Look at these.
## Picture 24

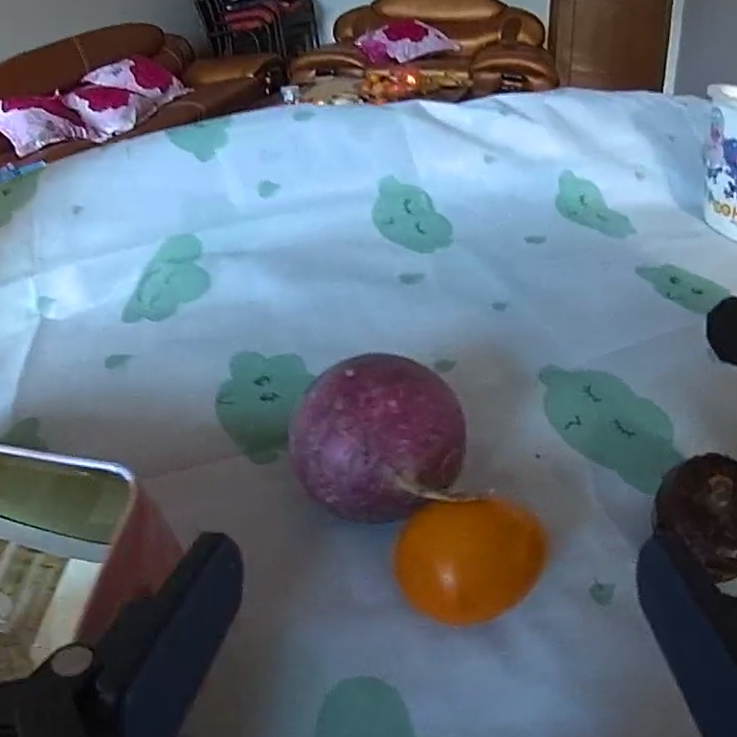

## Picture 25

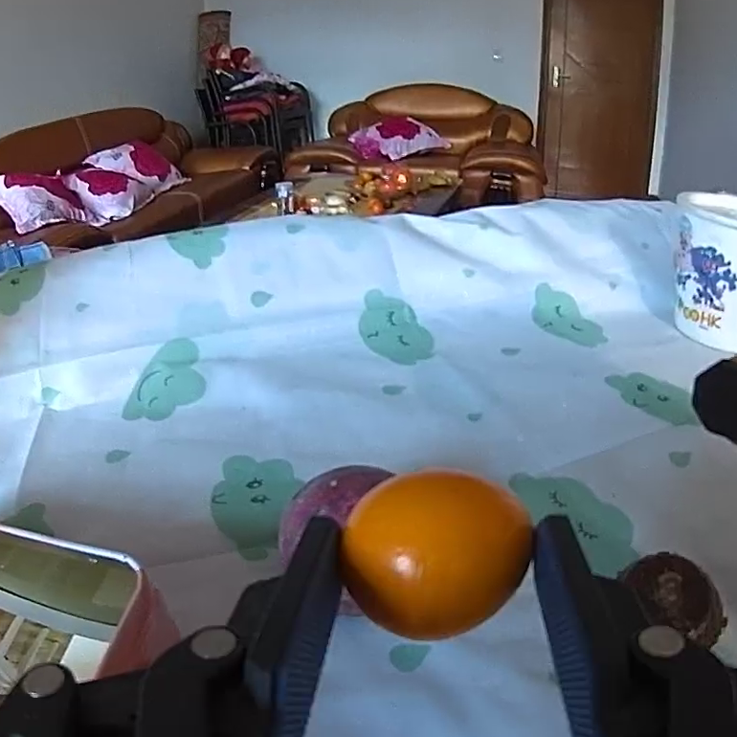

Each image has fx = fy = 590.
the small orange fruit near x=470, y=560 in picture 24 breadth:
4.0 cm
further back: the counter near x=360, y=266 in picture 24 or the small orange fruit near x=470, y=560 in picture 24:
The counter
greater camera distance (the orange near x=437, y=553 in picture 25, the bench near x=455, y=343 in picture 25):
The bench
